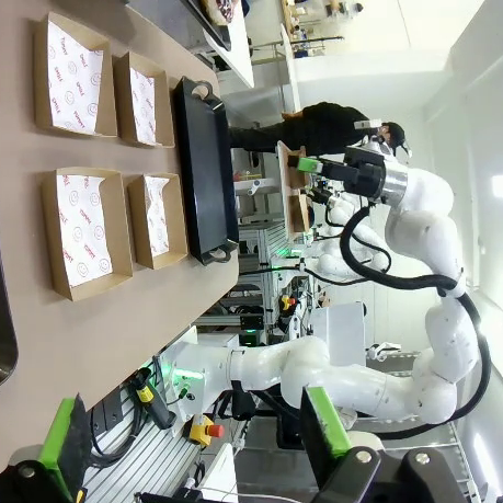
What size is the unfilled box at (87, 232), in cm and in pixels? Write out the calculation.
Physical size ≈ 15.5 cm
Endpoints: (79, 167), (95, 294)
Size in pixels = sqrt((95 - 79)^2 + (294 - 167)^2) = 128 px
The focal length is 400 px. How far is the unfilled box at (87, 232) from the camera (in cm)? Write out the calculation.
Distance = focal length * physical size / size in pixels = 400 * 15.5 / 128 = 48.4 cm
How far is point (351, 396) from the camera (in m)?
0.825
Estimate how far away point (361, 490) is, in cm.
7.7
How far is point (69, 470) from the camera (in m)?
0.107
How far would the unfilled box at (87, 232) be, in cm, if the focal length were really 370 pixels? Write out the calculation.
Distance = focal length * physical size / size in pixels = 370 * 15.5 / 128 = 44.8 cm
